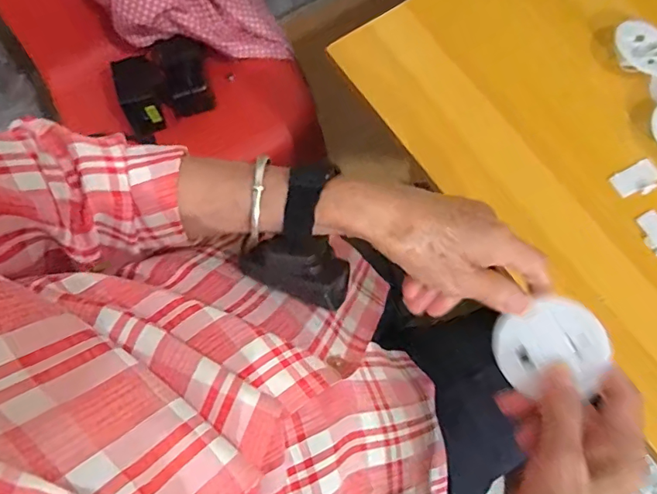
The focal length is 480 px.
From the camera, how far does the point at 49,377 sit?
168mm

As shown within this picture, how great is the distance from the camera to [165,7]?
61.1 centimetres

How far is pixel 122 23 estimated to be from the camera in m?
0.611

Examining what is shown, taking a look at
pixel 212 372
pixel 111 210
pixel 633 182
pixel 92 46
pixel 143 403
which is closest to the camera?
pixel 143 403

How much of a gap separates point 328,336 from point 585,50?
415mm

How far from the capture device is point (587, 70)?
0.494 m

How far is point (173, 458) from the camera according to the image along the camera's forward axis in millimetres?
175

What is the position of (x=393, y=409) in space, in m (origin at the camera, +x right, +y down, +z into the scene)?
(0.045, 0.111, 0.326)

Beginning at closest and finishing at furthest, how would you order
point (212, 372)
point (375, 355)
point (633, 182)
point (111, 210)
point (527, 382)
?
point (212, 372)
point (111, 210)
point (527, 382)
point (375, 355)
point (633, 182)

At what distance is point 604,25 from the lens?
0.512 m

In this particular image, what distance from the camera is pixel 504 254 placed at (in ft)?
0.978

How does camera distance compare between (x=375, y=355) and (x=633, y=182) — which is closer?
(x=375, y=355)

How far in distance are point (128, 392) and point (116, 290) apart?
91 millimetres

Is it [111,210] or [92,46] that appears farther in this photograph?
[92,46]

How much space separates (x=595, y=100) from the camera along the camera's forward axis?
0.485m

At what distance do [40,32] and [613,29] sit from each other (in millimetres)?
709

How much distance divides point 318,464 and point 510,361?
146mm

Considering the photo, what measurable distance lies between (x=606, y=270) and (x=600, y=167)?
0.101 meters

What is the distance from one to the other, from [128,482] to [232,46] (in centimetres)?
62.8

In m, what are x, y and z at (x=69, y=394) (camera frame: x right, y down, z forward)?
(-0.092, 0.052, 0.168)

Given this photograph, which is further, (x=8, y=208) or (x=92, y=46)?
(x=92, y=46)

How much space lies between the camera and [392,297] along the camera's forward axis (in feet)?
1.568

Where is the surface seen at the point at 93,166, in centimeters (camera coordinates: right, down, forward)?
(-13.8, -4.7, 28.1)
